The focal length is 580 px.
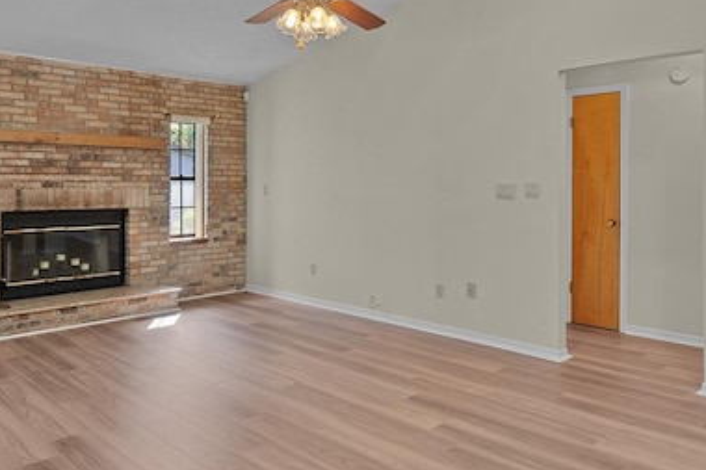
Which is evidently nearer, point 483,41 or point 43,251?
point 483,41

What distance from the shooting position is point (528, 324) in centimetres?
473

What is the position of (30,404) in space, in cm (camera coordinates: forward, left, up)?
(365, 199, -103)

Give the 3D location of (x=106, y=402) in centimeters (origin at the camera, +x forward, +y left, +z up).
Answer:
(369, 154, -103)

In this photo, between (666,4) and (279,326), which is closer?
(666,4)

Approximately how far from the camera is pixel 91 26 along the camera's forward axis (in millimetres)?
5017

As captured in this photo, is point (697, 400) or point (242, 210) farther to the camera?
point (242, 210)

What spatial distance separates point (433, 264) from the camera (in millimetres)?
5380

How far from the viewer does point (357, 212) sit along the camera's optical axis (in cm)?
603

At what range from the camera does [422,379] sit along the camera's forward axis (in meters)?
4.13

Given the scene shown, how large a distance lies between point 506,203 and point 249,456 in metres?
2.90

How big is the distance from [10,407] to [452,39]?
4.31m

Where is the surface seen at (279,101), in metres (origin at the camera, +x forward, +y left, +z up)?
(6.84, 0.88, 1.61)

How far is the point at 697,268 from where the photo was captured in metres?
4.94

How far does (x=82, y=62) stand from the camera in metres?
5.87

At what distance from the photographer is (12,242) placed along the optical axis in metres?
5.61

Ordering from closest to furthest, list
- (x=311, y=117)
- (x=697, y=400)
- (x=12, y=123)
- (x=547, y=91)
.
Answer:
(x=697, y=400), (x=547, y=91), (x=12, y=123), (x=311, y=117)

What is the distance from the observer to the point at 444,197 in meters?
5.23

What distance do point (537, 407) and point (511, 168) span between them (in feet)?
6.48

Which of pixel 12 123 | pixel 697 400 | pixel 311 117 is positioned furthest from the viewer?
pixel 311 117

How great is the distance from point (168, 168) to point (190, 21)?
6.72 feet

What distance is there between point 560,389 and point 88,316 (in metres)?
4.36

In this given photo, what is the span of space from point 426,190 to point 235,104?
3.11 metres
